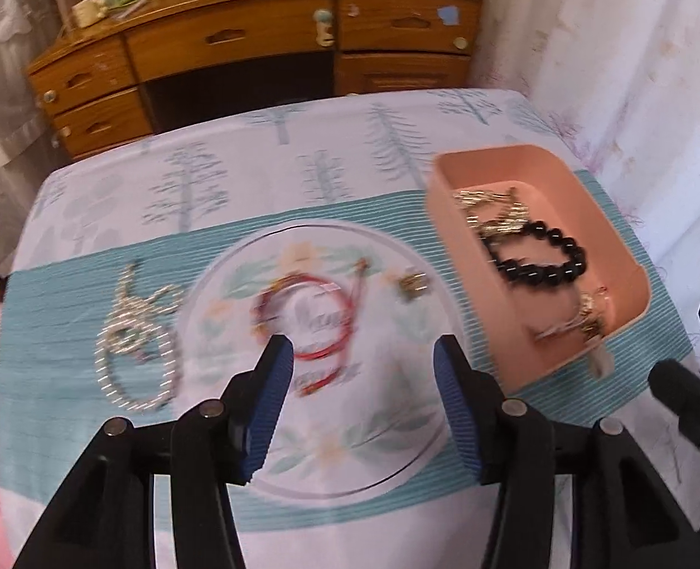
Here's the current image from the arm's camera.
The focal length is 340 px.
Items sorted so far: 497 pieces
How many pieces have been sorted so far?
497 pieces
I want to know how far the tree-print tablecloth at <262, 160> is from the camera. Measure in m.
around 0.304 m
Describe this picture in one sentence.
A black two-fingered gripper reaches over a patterned cloth where pieces of jewelry lie, some loose and some in a peach-coloured container, with wooden drawers behind.
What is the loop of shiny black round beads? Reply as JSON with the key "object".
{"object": "beaded bracelet"}
The pink tray at <625, 255> is how far from the tree-print tablecloth at <262, 160> in m?
around 0.330 m
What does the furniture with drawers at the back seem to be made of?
Wood
